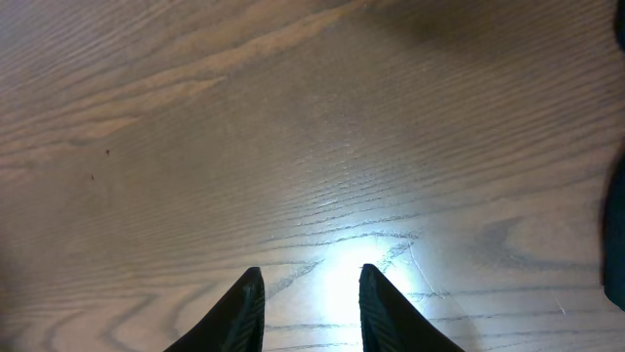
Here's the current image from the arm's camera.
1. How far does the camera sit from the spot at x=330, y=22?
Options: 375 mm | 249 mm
249 mm
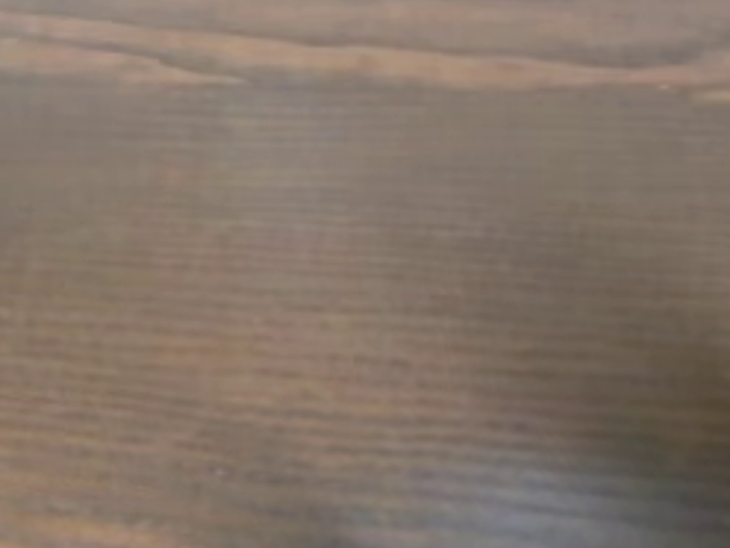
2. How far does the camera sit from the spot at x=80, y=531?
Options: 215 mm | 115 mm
215 mm
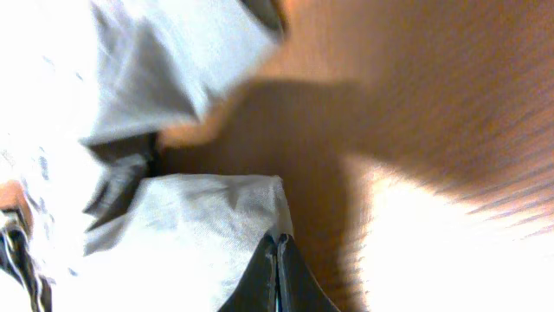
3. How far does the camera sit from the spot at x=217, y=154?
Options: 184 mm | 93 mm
184 mm
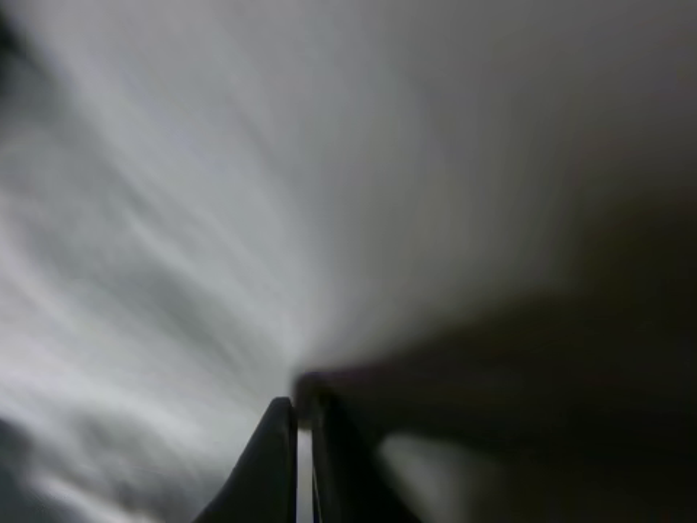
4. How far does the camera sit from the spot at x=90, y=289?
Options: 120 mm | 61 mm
120 mm
